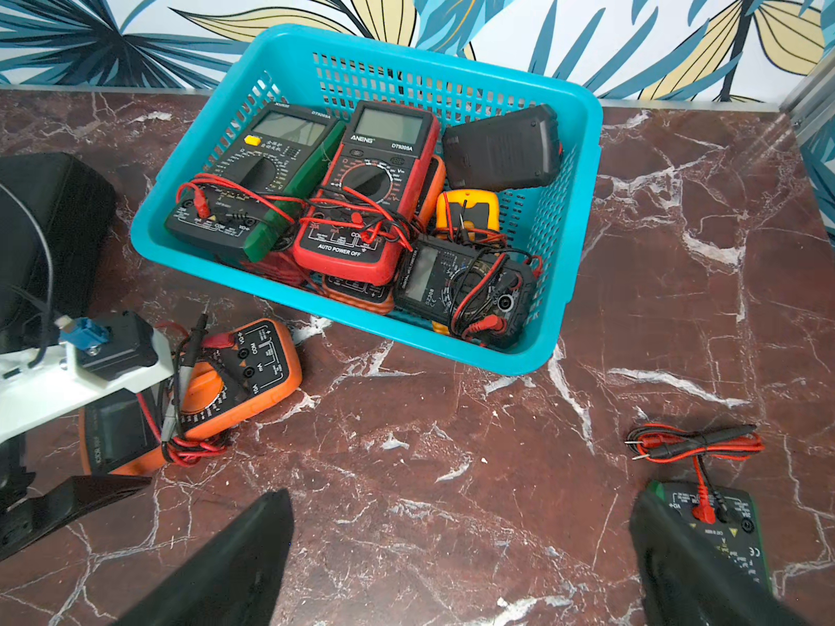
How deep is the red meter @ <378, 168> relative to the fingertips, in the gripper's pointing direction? ~29.0 centimeters
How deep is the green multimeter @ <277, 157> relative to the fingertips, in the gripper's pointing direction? ~27.9 centimeters
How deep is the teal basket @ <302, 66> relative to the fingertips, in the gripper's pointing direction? ~38.8 centimeters
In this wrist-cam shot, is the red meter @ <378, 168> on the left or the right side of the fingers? left
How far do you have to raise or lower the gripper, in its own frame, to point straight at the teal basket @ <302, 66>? up 13.7 centimeters
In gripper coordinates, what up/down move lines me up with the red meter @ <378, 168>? up 5.0 centimeters
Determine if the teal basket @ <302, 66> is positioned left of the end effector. yes
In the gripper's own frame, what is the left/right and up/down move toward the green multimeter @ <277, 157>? left 16.4 centimeters / up 6.0 centimeters
